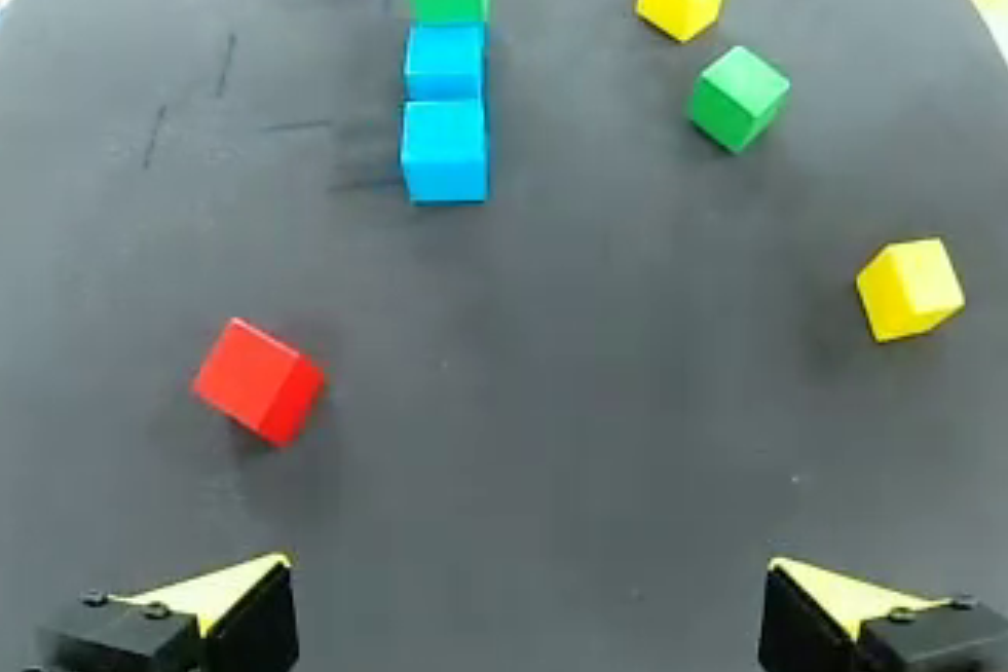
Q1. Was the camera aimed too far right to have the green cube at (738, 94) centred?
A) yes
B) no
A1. B

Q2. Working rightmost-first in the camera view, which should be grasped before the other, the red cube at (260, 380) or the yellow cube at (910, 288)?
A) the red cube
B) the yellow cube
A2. B

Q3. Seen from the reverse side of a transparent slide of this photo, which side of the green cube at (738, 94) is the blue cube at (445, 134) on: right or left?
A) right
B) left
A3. A

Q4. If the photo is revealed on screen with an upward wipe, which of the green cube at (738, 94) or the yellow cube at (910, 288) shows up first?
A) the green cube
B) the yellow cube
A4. B

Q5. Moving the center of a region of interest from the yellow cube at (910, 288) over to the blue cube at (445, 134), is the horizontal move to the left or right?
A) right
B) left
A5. B

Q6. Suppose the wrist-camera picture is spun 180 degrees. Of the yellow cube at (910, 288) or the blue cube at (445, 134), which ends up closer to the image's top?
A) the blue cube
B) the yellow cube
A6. B

